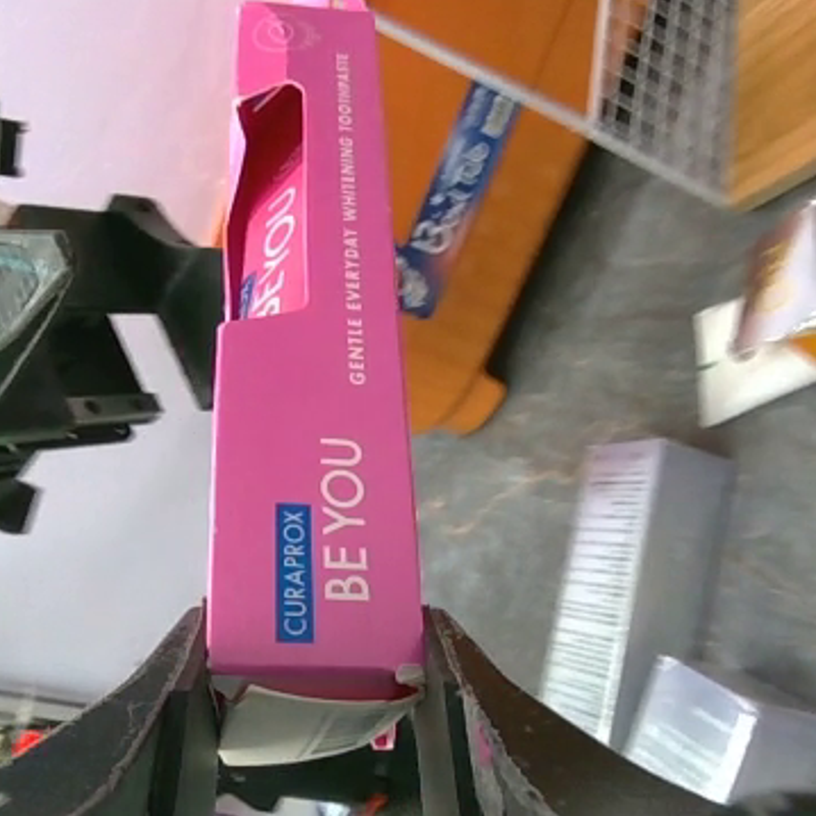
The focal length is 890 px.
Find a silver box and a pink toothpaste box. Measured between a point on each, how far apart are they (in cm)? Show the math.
Silver box: at (653, 496), depth ≈ 33.3 cm
Pink toothpaste box: at (317, 621), depth ≈ 12.7 cm
Difference in the image plane ≈ 12.4 cm
Depth difference = 33.3 - 12.7 = 20.6 cm
Total distance = √(difference in the image plane² + depth difference²) = √(12.4² + 20.6²) = 24.0 cm
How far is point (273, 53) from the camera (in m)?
0.189
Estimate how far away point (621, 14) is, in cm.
39.6
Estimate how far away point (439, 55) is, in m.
0.333
